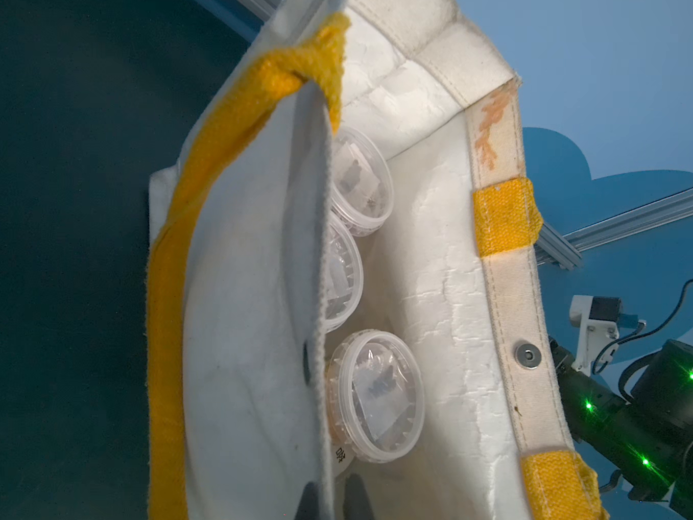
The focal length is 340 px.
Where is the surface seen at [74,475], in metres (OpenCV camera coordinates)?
(-0.172, 0.128, 0.201)

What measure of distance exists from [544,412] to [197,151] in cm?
20.9

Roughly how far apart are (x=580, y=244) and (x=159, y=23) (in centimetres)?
92.4

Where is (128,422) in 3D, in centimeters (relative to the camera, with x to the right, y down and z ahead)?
(-15.3, 10.7, 22.8)

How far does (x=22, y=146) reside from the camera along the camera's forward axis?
0.754ft

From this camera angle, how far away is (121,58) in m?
0.293

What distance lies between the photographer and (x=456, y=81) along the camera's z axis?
18.8cm

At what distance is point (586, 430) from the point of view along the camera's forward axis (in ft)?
1.089

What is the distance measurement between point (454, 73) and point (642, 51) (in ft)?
1.555

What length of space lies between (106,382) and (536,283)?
0.284m

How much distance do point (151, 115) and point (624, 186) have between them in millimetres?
839

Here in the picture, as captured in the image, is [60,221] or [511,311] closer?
[511,311]

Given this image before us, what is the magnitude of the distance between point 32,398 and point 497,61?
0.322m

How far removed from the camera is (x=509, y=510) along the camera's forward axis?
17.7 cm

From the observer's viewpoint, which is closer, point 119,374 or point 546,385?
point 546,385

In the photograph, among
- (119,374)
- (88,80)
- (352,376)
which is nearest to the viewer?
(352,376)

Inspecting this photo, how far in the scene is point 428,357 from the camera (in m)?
0.210

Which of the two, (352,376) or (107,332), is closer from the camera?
(352,376)

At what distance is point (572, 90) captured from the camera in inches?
20.75

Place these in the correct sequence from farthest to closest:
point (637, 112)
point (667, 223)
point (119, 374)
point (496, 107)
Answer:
point (667, 223)
point (637, 112)
point (119, 374)
point (496, 107)

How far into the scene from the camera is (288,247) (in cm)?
8.8

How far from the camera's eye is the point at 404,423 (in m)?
0.188

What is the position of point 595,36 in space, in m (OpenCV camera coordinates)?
(0.309, -0.261, 0.459)
